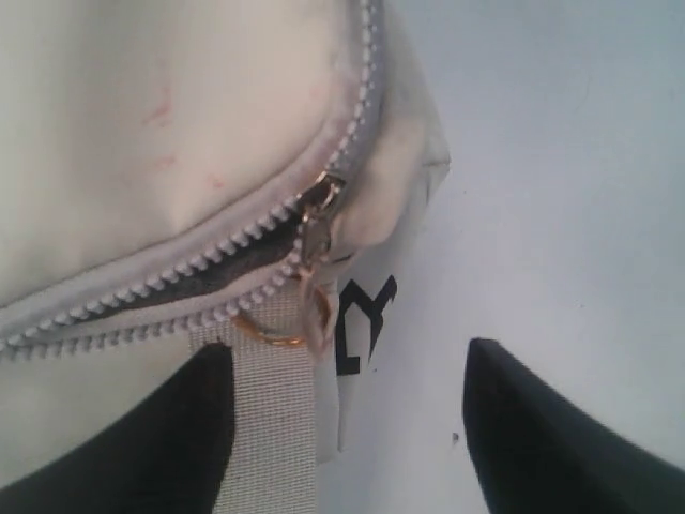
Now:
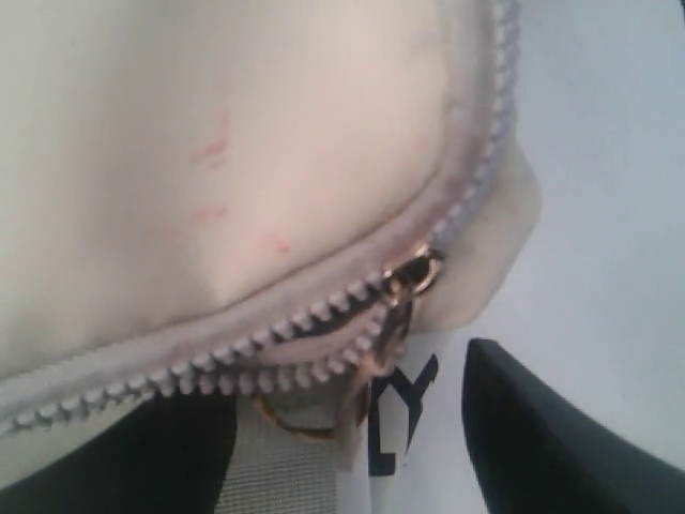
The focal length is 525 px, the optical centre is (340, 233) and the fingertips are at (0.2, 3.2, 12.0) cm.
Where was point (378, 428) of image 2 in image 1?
[344, 337]
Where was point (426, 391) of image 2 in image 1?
[386, 306]
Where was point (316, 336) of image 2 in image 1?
[258, 254]
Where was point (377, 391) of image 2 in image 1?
[343, 307]
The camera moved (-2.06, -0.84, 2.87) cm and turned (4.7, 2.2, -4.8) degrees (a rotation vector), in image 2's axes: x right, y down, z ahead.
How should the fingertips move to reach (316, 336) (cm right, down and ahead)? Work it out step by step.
In image 1: (258, 254)
Lens distortion: small
Without the rotation = (258, 254) rotated by (-4.7, -2.2, 4.8) degrees = (233, 290)
Disparity in x = 233 - 316 = -83 px
Pixels from centre = 233 - 340 = -107 px
Depth = (focal length * move right - pixels from centre * move ahead) / disparity = (525 * (-2.06) - (-107) * 2.87) / (-83) = (-1081.5 - (-307.09)) / (-83) = -774.41 / (-83) = 9.3 cm
Right of the camera = (x - centre x) * depth / focal length = (316 - 340) * 9.3 / 525 = -0.4 cm
Down from the camera = (y - centre y) * depth / focal length = (336 - 233) * 9.3 / 525 = 1.8 cm
Offset = (right, down, depth) - fingertips = (-0.4, 1.8, 9.3) - (0.2, 3.2, 12.0) = (-0.6, -1.4, -2.7) cm
Is that point where the fingertips would close? no
